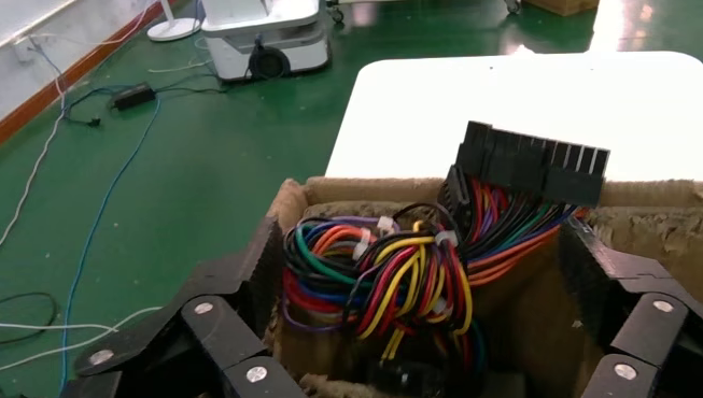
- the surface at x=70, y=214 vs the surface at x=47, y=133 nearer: surface at x=70, y=214
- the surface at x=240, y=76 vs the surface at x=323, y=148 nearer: surface at x=323, y=148
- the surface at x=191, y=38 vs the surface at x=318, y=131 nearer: surface at x=318, y=131
